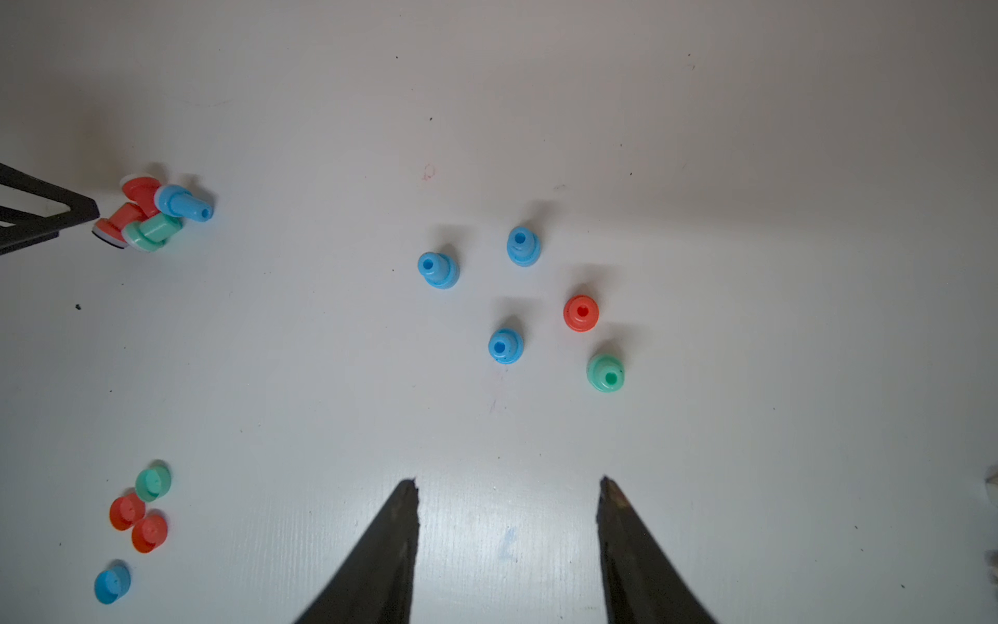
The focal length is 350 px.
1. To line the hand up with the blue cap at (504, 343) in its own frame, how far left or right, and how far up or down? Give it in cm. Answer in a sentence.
The sideways and vertical offset from the gripper's axis to the blue cap at (504, 343) is 0.4 centimeters to the left and 4.7 centimeters down.
